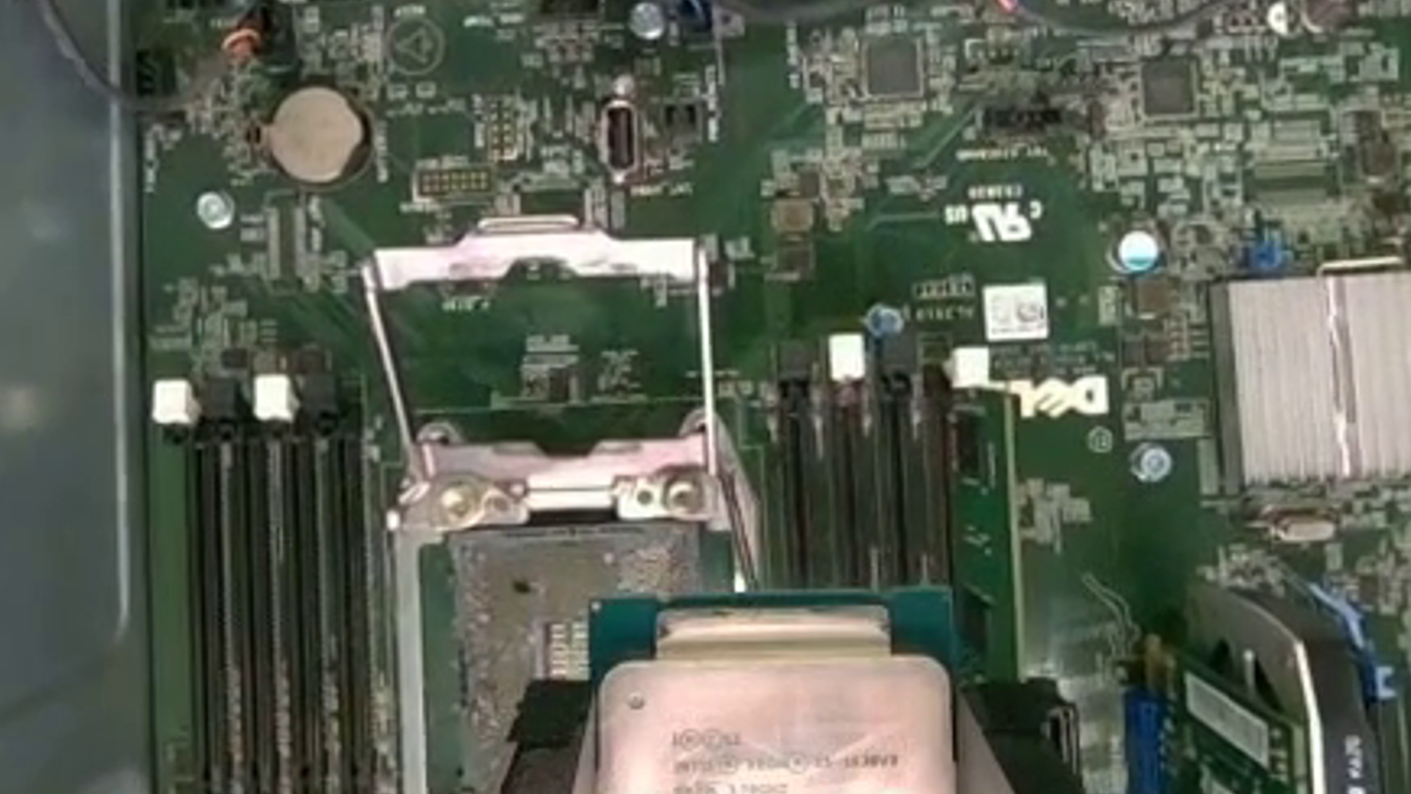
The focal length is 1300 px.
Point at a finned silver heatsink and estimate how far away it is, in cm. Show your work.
Position in the image: (1341, 395)
Opposite edges: (1327, 273), (1345, 484)
Size in pixels = √((1345 − 1327)² + (484 − 273)²) = 212 px
Real size ≈ 4.2 cm
Distance = focal length × real size / size in pixels = 1300 × 4.2 / 212 = 25.8 cm
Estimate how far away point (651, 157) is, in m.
0.275
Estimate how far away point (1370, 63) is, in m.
0.273
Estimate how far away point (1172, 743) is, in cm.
24.6
